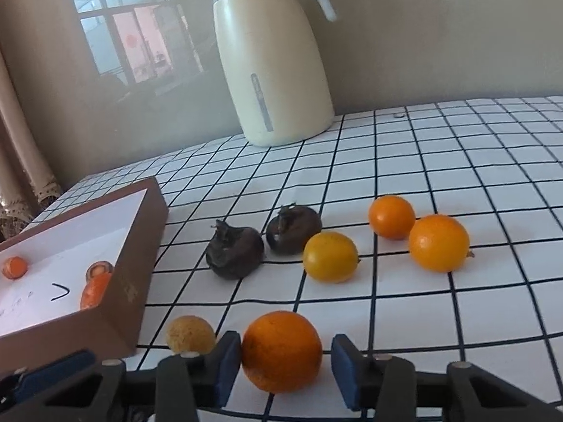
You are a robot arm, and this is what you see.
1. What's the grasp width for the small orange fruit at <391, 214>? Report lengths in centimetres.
3.1cm
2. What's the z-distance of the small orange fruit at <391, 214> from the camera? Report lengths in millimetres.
228mm
